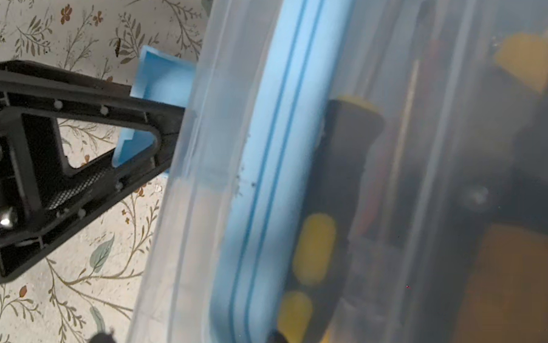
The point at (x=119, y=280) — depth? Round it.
~28 centimeters
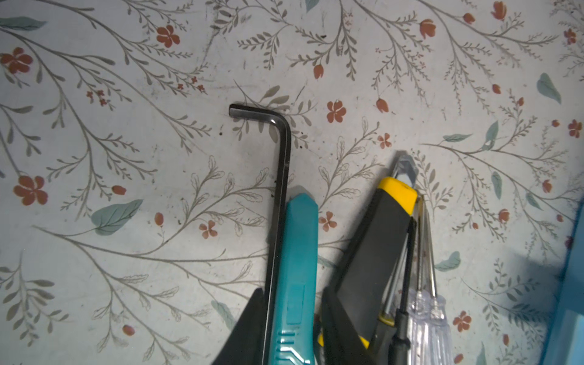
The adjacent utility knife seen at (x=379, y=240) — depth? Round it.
~15 centimeters
